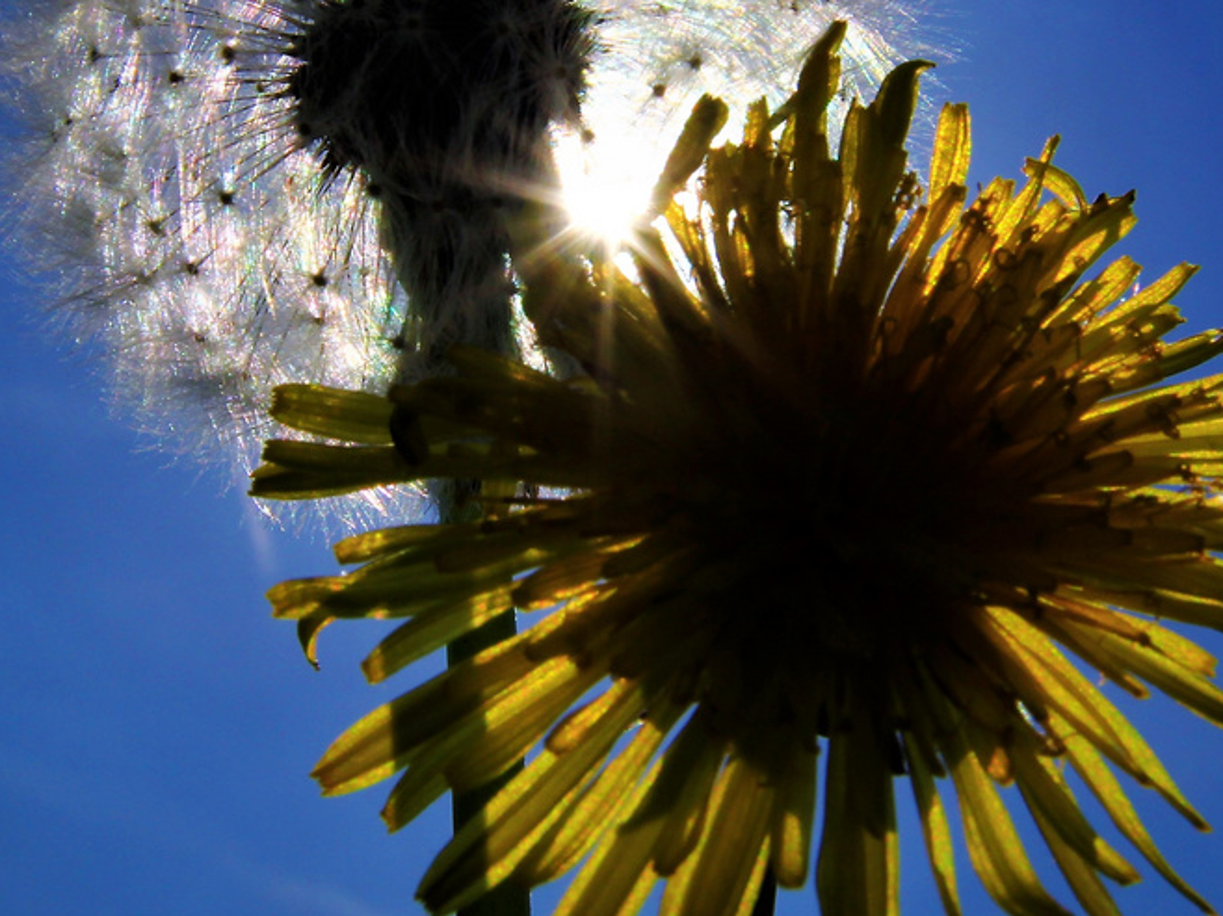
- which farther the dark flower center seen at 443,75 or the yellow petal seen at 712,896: the dark flower center
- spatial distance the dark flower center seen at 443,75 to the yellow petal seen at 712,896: 40 mm
